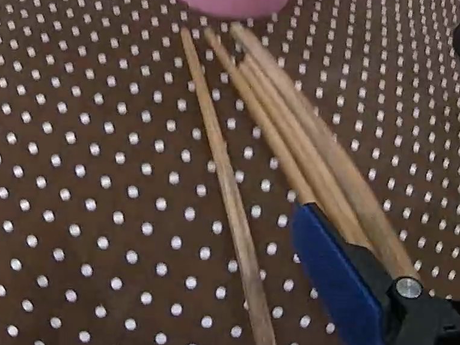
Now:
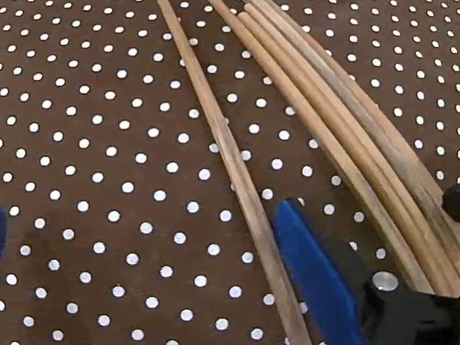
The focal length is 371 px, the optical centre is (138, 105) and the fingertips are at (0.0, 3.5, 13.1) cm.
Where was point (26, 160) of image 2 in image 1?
[23, 179]
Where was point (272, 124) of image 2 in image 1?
[256, 173]
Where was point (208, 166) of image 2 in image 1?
[194, 206]
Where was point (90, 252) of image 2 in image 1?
[78, 273]
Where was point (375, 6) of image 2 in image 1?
[365, 71]
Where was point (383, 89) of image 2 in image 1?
[362, 152]
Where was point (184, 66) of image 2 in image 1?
[181, 109]
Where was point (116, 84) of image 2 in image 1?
[114, 117]
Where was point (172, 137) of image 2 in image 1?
[164, 175]
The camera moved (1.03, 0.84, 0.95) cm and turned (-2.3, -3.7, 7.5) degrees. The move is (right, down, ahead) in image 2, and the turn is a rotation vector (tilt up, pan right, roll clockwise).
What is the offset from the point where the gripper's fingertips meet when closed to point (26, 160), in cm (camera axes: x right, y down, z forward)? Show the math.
Same point in image 1: (23, 179)
Lens distortion: small
Without the rotation = (23, 179) rotated by (2.3, 3.7, -7.5) degrees = (59, 175)
Parallax in x = 59 - 26 = 33 px
Pixels from centre = 59 - 138 = -79 px
Depth = (focal length · move right - pixels from centre · move ahead) / parallax = (371 · 1.03 - (-79) · 0.95) / 33 = (382.13 - (-75.05)) / 33 = 457.18 / 33 = 13.9 cm
Right of the camera ≈ -4.3 cm
Down from the camera ≈ 2.2 cm
Offset = (right, down, depth) - fingertips = (-4.3, 2.2, 13.9) - (0.0, 3.5, 13.1) = (-4.3, -1.3, 0.8) cm
Between the fingers? maybe
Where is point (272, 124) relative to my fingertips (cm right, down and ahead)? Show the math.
Same point in image 1: (256, 173)
Lens distortion: small
Without the rotation = (256, 173) rotated by (2.3, 3.7, -7.5) degrees = (289, 141)
Parallax in x = 289 - 272 = 17 px
Pixels from centre = 289 - 138 = 151 px
Depth = (focal length · move right - pixels from centre · move ahead) / parallax = (371 · 1.03 - 151 · 0.95) / 17 = (382.13 - 143.45) / 17 = 238.68 / 17 = 14.0 cm
Right of the camera ≈ 5.4 cm
Down from the camera ≈ 0.8 cm
Offset = (right, down, depth) - fingertips = (5.4, 0.8, 14.0) - (0.0, 3.5, 13.1) = (5.4, -2.7, 0.9) cm
Between the fingers? no
